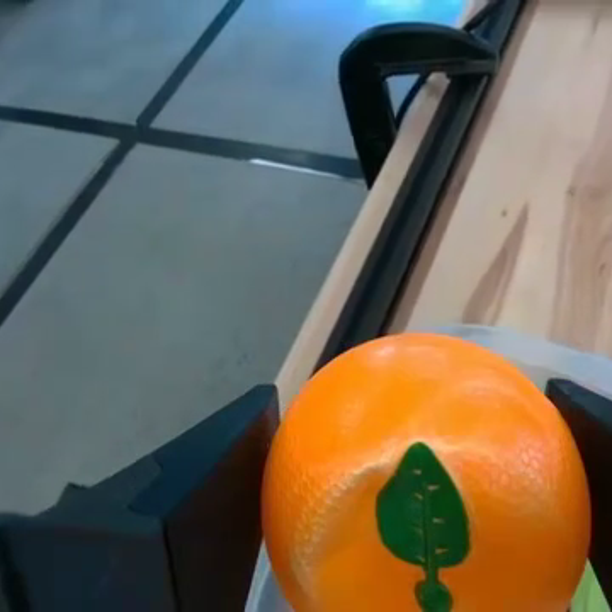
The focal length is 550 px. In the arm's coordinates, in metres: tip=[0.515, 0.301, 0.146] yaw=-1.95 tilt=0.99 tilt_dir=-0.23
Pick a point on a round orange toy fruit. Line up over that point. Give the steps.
Round orange toy fruit: pixel (427, 512)
Spot straight below the gripper: (410, 408)
Error right in the picture: about 0.005 m
Error up in the picture: about -0.027 m
Picture right, in the arm's axes = (cos(yaw), sin(yaw)) = (cos(-1.95), sin(-1.95)) = (-0.370, -0.929)
Picture up, in the arm's axes = (-sin(yaw), cos(yaw)) = (0.929, -0.370)
Move = error right * picture right + error up * picture up = 0.005 * (-0.370, -0.929) + (-0.027) * (0.929, -0.370) = (-0.027, 0.005) m
Target = tip + move = (0.515, 0.301) + (-0.027, 0.005) = (0.488, 0.306) m
Distance to move = sqrt((-0.027)^2 + 0.005^2) = 0.027 m
Already lined up (within 0.02 m)? 0.027 >= 0.02, so no
